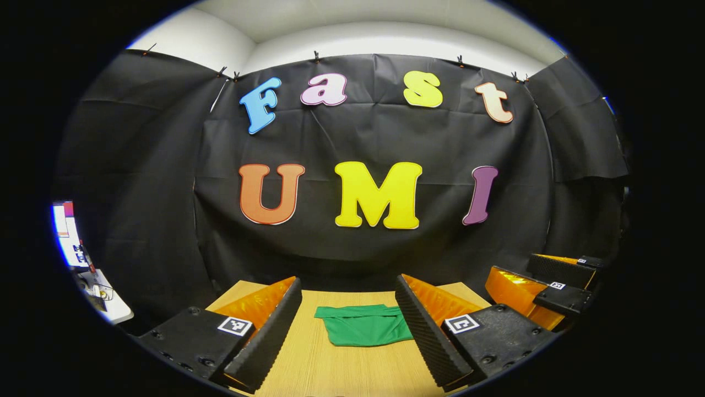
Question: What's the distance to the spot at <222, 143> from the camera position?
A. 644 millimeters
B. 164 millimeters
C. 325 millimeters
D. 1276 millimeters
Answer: A.

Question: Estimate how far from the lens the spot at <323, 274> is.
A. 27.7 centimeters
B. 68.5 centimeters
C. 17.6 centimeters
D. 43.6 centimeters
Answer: B.

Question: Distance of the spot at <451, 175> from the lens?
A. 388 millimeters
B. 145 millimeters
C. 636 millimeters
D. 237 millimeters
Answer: C.

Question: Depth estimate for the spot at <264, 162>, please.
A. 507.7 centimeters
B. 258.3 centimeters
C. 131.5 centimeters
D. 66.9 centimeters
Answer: D.

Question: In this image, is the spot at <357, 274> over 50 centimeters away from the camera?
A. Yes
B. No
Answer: A.

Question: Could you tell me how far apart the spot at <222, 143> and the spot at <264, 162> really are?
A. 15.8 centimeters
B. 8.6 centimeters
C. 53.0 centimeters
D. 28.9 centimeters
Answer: D.

